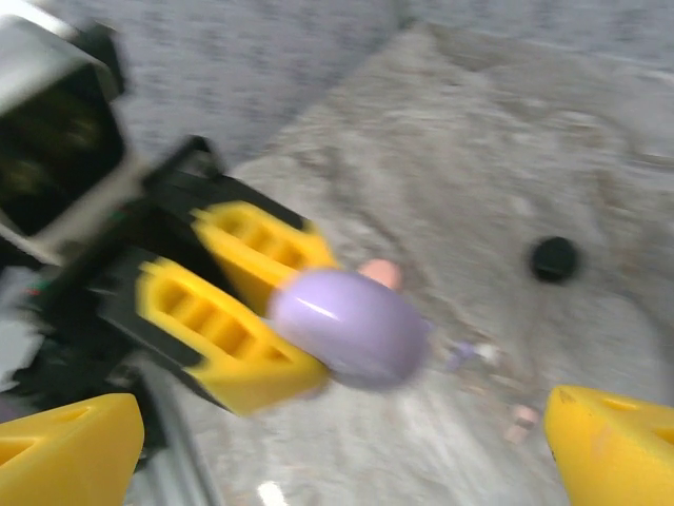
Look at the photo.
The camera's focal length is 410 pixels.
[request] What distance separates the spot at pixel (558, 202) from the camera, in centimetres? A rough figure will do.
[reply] 45
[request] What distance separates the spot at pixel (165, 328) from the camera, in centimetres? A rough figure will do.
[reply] 12
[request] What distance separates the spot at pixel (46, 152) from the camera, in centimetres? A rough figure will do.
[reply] 10
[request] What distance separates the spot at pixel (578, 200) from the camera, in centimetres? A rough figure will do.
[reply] 44
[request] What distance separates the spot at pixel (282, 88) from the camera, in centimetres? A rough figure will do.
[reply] 77
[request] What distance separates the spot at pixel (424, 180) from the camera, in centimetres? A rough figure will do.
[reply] 54
